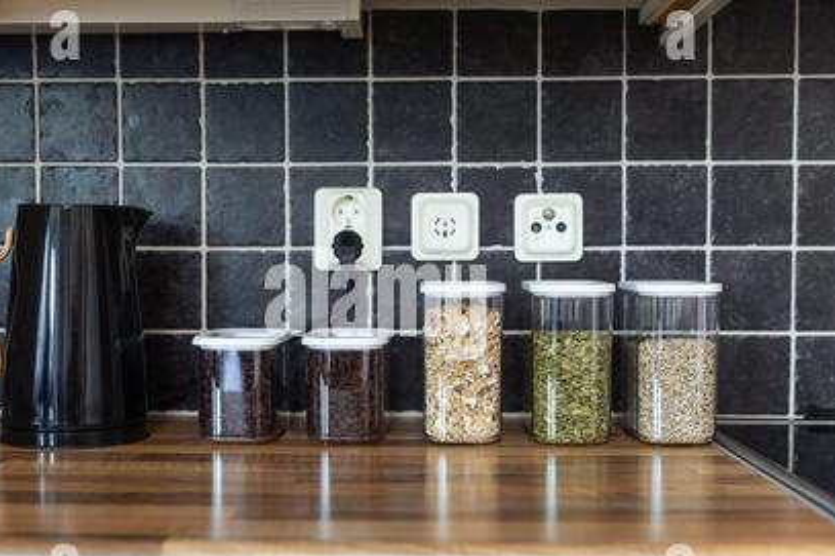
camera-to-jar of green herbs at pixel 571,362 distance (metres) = 1.6
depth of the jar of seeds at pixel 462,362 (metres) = 1.6
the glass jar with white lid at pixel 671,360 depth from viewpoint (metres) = 1.6
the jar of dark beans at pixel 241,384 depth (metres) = 1.6
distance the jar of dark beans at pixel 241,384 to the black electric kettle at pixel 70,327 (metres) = 0.2
